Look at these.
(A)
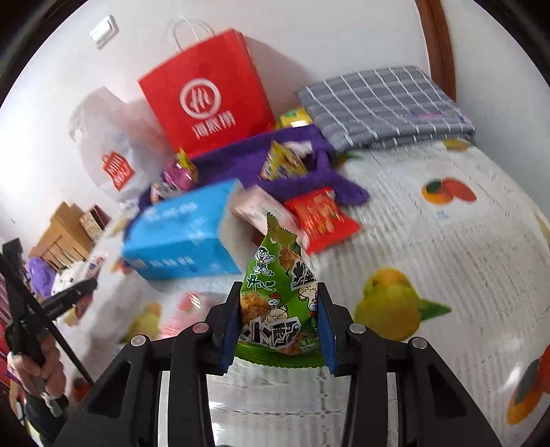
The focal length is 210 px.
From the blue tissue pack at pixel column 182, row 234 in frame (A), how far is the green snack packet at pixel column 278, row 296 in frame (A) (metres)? 0.123
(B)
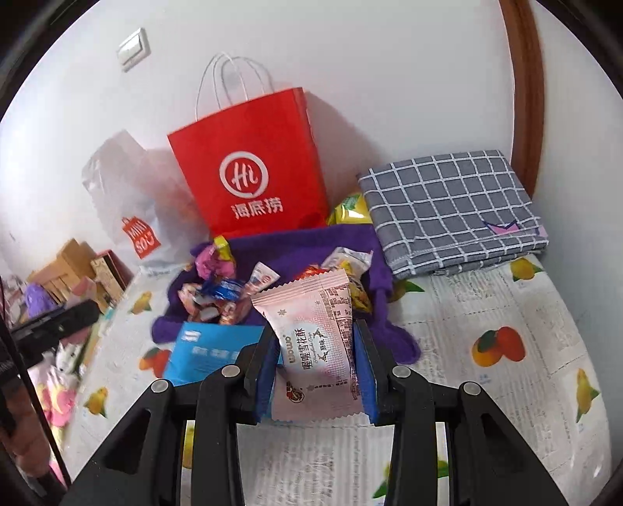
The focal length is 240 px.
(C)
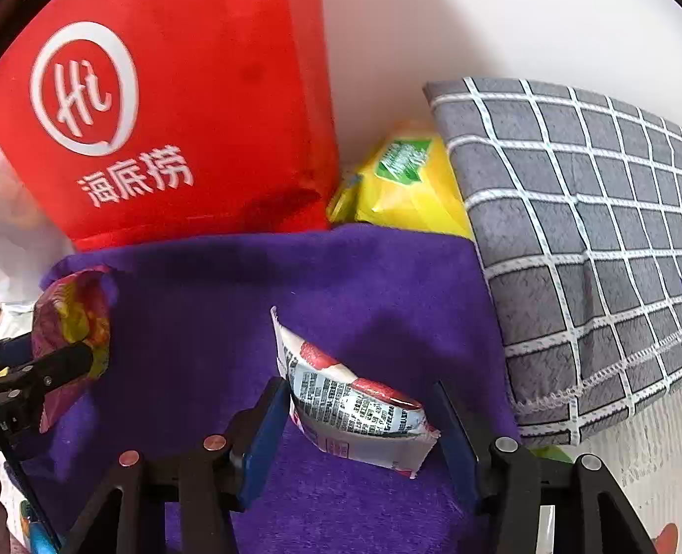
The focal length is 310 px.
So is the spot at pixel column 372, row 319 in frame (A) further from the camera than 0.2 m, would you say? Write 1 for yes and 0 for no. 0
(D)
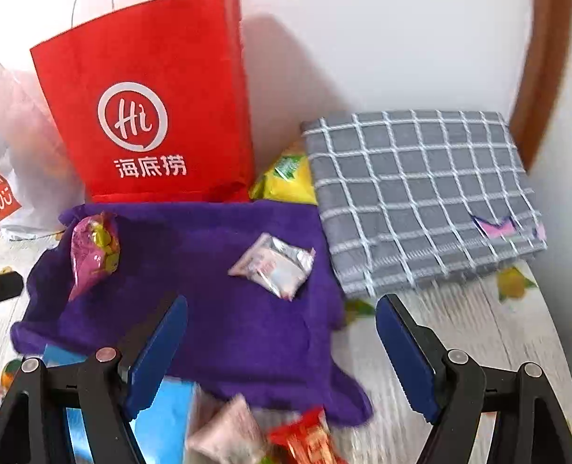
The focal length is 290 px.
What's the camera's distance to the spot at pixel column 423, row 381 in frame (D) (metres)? 0.064
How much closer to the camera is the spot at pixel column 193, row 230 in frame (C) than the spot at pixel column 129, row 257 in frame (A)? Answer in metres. 0.033
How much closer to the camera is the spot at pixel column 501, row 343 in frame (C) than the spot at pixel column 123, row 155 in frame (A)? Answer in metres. 0.244
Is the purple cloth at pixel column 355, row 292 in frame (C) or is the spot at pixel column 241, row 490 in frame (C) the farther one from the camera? purple cloth at pixel column 355, row 292 in frame (C)
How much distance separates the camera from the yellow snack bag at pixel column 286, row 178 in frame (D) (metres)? 0.344
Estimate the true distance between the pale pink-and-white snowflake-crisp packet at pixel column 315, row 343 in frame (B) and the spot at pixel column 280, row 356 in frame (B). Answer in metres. 0.018
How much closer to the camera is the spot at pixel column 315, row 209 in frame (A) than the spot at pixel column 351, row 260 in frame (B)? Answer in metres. 0.151
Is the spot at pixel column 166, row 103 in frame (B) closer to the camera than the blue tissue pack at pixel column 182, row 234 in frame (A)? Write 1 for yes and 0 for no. 0
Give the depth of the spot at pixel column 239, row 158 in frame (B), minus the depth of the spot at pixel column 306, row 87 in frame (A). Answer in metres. -0.051
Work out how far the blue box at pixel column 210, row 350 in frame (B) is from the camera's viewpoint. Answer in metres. 0.232
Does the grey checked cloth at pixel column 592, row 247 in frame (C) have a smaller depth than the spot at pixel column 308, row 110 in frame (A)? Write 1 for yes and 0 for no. 1
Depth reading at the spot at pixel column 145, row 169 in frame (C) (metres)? 0.136
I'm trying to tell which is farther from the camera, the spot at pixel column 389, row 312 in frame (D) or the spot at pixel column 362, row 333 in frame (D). spot at pixel column 362, row 333 in frame (D)
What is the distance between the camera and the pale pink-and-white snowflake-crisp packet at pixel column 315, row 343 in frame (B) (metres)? 0.105
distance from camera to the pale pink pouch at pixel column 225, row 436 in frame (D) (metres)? 0.156
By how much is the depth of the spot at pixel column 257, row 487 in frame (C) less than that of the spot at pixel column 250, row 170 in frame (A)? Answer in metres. 0.291
